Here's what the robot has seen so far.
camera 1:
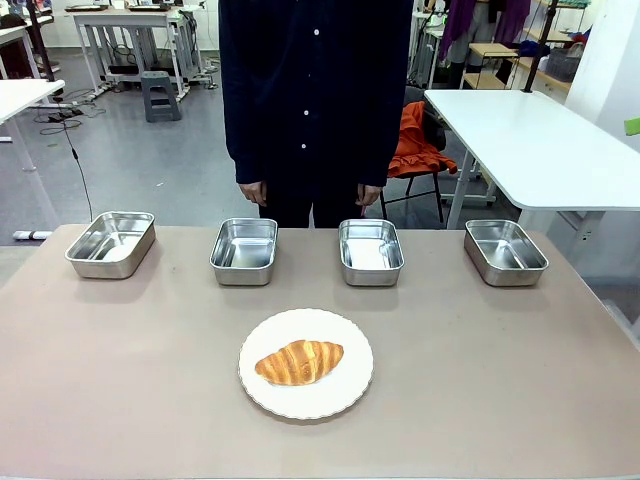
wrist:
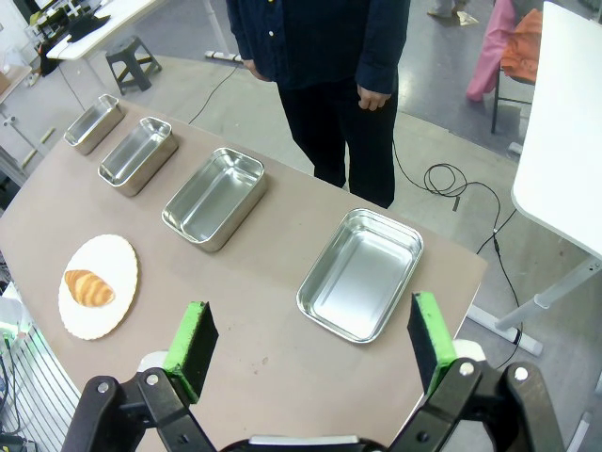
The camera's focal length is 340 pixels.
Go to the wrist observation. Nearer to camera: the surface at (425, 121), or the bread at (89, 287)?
the bread at (89, 287)
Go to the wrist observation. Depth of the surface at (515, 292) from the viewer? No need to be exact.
approx. 1.27 m
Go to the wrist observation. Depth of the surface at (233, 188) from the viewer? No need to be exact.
approx. 0.64 m
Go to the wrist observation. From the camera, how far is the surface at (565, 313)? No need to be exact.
approx. 1.14 m
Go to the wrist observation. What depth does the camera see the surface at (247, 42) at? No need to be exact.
approx. 0.80 m
